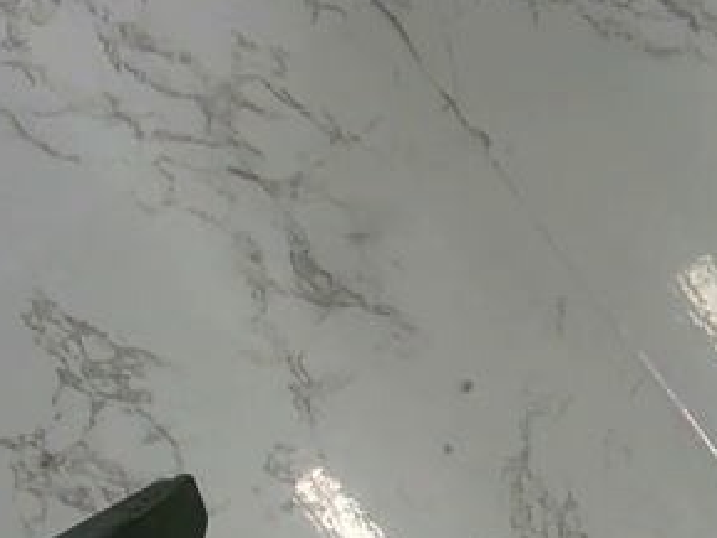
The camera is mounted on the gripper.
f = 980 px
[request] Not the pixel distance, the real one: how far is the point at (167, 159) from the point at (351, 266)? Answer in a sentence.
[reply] I get 70 mm.
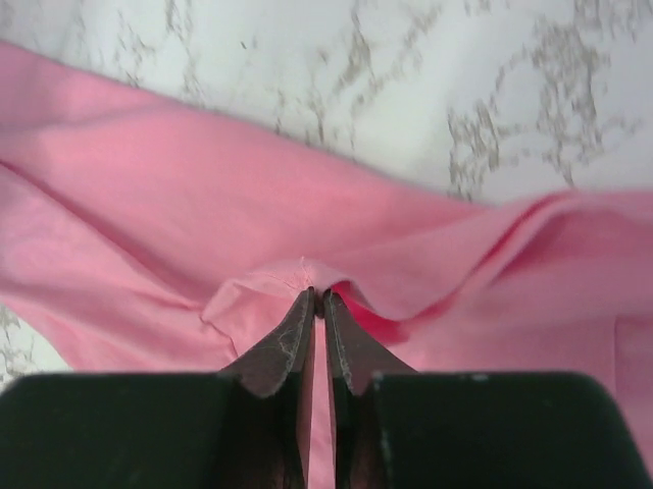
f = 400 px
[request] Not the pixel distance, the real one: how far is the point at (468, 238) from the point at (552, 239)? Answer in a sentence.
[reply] I get 33 mm.
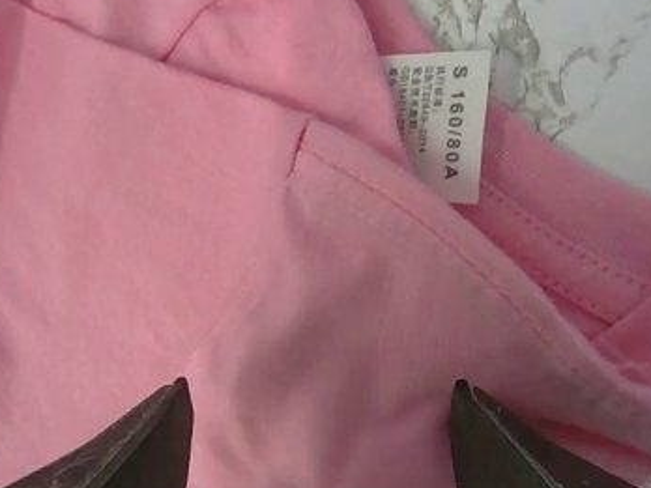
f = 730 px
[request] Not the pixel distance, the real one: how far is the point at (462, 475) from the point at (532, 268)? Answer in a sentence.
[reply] I get 43 mm.
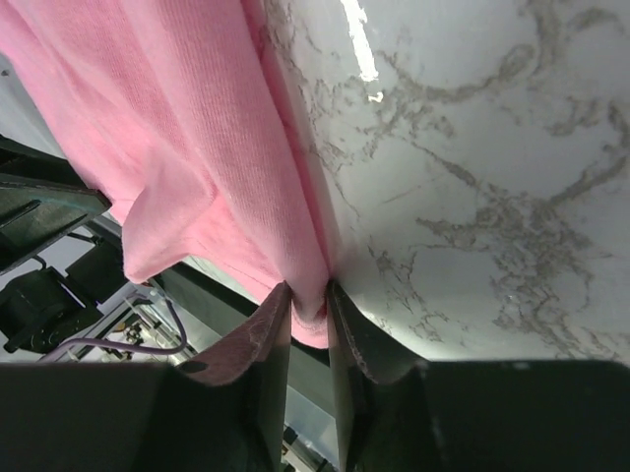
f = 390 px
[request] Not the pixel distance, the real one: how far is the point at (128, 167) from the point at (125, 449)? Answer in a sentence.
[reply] I get 179 mm.
